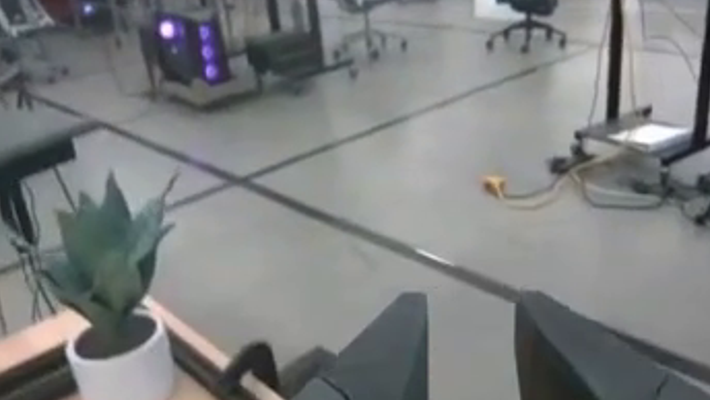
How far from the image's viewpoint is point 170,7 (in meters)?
4.98

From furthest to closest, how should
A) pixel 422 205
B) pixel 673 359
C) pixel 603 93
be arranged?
1. pixel 603 93
2. pixel 422 205
3. pixel 673 359

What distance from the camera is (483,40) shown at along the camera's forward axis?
580.0 cm

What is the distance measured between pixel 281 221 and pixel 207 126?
159.4 cm

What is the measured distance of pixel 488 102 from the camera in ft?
14.02

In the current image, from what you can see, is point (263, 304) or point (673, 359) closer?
point (673, 359)

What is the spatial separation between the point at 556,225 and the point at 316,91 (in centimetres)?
261.4

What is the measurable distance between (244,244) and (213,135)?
1539 millimetres

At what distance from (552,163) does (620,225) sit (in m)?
0.66

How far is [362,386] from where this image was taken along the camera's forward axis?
0.07 metres

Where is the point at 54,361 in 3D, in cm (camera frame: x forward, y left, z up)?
(77.7, 33.6, -18.2)

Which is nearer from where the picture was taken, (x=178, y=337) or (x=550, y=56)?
(x=178, y=337)

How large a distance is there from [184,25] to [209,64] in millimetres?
311

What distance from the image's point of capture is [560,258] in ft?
8.16

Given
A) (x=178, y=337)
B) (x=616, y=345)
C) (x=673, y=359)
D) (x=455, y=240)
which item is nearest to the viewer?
(x=616, y=345)

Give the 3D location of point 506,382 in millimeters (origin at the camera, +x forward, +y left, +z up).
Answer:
(1900, -439, -527)

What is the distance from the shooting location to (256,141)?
403.3 cm

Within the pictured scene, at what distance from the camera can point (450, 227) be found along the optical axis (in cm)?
281.0

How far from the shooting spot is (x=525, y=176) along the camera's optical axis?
319.6 cm

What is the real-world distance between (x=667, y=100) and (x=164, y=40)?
336.1 centimetres

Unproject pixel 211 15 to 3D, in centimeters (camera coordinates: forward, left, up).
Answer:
(467.7, 97.4, 126.7)

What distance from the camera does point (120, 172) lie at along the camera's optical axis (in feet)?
12.35

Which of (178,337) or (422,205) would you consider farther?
(422,205)
